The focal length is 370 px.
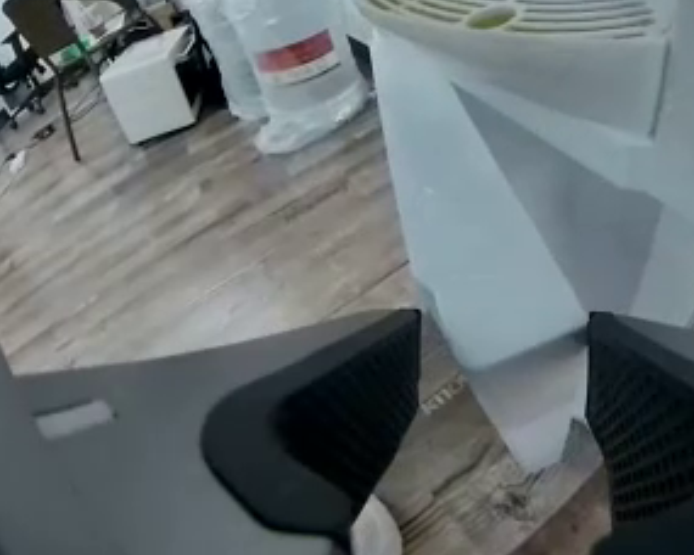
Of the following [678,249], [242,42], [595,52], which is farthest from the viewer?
[242,42]

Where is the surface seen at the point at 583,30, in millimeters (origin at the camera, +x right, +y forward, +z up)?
(62, 70, 65)

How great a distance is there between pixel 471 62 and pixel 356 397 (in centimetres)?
11.3

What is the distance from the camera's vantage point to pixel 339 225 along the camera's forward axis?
28.00 inches

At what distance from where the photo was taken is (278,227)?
769mm

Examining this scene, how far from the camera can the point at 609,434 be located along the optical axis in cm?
8.3

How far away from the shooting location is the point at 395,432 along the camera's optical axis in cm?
11.0

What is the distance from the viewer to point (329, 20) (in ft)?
2.464

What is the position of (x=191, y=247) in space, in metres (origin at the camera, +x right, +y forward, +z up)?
(-0.333, 0.840, 0.050)

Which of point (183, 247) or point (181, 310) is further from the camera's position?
point (183, 247)

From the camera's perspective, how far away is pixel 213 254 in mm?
796

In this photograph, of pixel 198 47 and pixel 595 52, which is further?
pixel 198 47

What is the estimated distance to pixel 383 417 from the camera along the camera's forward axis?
10.2 cm

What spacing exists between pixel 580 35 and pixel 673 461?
0.356 feet

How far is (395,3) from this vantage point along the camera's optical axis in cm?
13.5

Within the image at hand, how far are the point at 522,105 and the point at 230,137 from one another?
1118 mm

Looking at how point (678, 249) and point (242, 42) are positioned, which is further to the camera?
point (242, 42)

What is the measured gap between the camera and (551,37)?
0.076 metres

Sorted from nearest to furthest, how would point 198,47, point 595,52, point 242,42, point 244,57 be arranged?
1. point 595,52
2. point 242,42
3. point 244,57
4. point 198,47

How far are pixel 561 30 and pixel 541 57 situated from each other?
10 mm

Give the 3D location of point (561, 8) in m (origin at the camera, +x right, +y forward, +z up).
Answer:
(0.062, 0.079, 0.082)

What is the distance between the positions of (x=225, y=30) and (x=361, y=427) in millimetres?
1092

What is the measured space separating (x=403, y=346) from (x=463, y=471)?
15.30 inches
